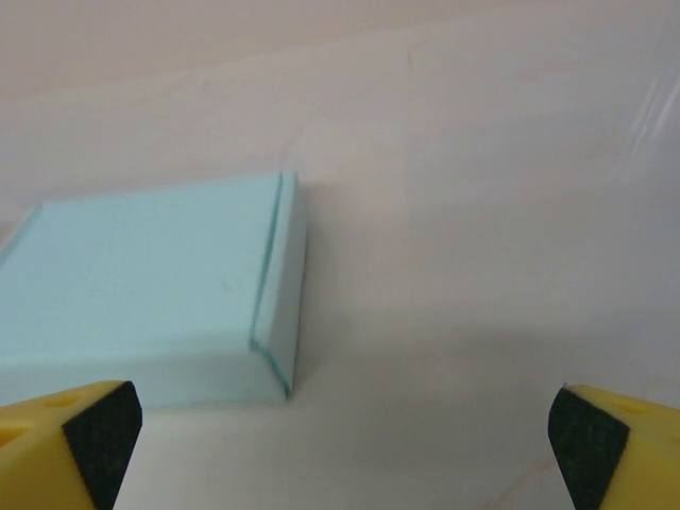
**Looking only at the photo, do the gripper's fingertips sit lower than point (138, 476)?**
No.

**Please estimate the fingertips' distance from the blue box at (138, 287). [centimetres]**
About 12.5 centimetres.

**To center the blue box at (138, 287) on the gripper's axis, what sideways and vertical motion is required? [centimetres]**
Left 8.9 centimetres, down 2.2 centimetres.

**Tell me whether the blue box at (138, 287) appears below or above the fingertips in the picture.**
Above.

